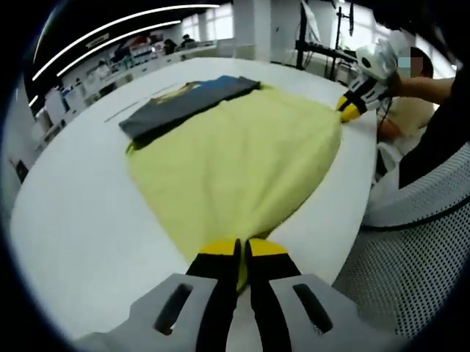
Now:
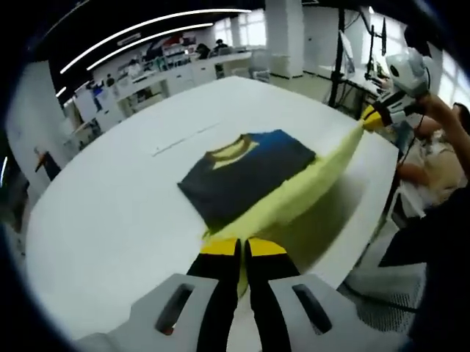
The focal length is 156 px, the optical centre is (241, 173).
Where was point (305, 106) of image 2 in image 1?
[269, 67]
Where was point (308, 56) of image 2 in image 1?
[275, 45]
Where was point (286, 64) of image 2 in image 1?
[253, 52]
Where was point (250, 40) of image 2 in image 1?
[217, 34]
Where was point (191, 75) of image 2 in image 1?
[156, 67]
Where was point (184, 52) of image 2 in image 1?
[151, 50]
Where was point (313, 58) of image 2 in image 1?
[281, 47]
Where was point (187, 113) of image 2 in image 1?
[147, 85]
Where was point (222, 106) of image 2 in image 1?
[181, 74]
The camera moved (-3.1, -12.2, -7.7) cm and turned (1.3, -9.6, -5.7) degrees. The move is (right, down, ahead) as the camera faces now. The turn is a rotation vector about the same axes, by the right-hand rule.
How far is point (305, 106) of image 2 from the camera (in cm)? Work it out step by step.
Match in image 1: (269, 67)
Lens distortion: too large to triangulate
Depth ≈ 58.4 cm
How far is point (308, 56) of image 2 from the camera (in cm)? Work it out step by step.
Match in image 1: (275, 45)
Lens distortion: too large to triangulate
Depth ≈ 322.1 cm
